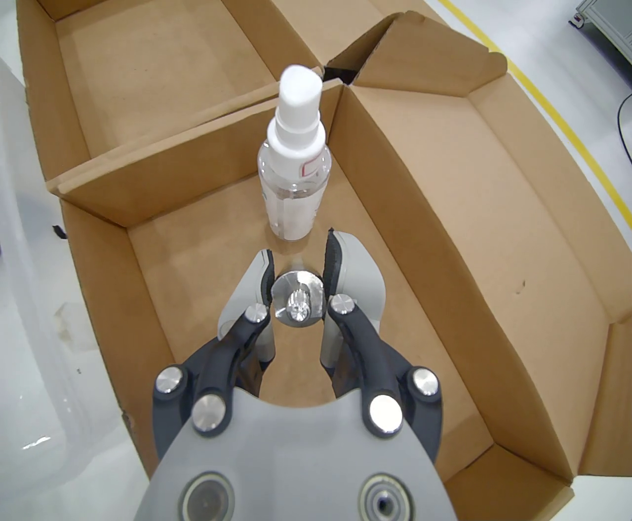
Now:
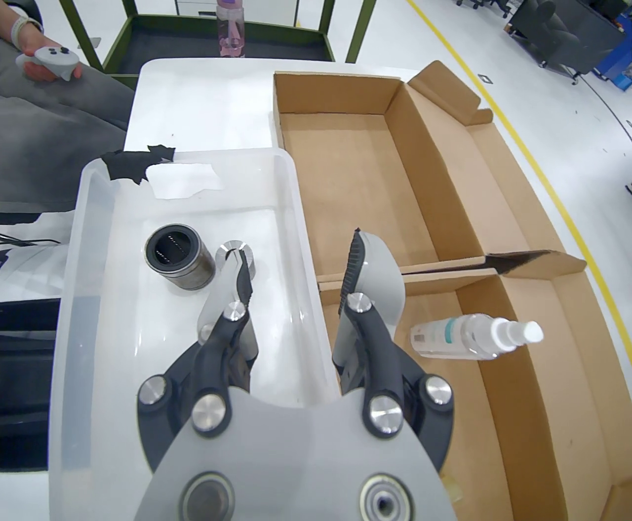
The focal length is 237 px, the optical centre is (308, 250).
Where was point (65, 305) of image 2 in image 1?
out of view
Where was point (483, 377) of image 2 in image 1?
[387, 240]
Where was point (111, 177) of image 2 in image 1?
out of view
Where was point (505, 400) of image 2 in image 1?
[413, 257]
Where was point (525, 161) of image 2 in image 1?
[458, 21]
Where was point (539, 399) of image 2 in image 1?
[445, 235]
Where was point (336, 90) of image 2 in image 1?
out of view
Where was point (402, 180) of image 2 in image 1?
[232, 34]
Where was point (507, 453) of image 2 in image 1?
[439, 323]
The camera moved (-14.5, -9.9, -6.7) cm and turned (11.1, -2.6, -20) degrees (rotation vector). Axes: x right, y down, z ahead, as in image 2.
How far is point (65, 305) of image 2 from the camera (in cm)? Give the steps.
Match in image 1: out of view, so can't triangulate
Depth by eye ≈ 16.8 cm
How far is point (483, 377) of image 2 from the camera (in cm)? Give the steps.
Match in image 1: (387, 240)
Lens distortion: too large to triangulate
Depth by eye ≈ 27.9 cm
